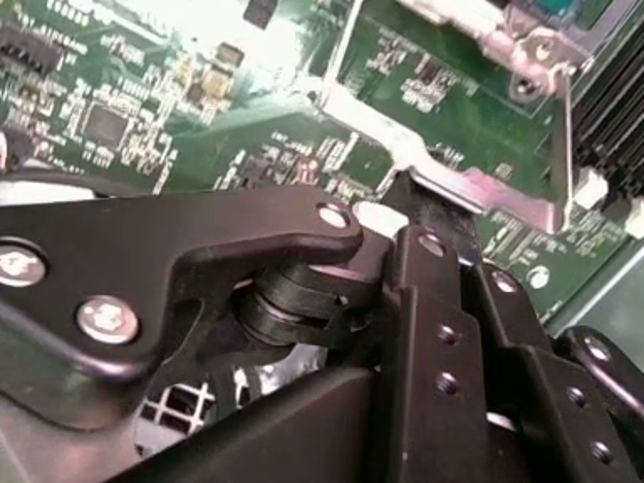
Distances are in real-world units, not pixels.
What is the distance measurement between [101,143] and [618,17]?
15.3cm

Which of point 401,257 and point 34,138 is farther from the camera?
point 34,138

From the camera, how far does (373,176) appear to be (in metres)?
0.208

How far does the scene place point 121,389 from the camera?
0.069 meters

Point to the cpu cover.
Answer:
(485, 190)

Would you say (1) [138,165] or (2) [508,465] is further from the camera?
(1) [138,165]

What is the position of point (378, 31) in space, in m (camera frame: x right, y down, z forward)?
(0.016, -0.058, 0.183)

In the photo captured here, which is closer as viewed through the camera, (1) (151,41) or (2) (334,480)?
(2) (334,480)

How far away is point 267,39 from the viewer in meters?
0.186

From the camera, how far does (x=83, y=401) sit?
0.068 meters

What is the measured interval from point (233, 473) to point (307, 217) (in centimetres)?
5.3

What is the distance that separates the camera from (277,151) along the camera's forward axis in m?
0.205

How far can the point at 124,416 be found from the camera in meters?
0.074

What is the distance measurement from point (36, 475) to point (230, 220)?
0.151ft

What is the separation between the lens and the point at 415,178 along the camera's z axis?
0.156 metres

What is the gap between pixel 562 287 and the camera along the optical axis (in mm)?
227

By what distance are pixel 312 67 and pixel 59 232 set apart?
0.122 m

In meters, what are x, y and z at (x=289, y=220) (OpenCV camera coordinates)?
(-0.005, -0.003, 0.108)
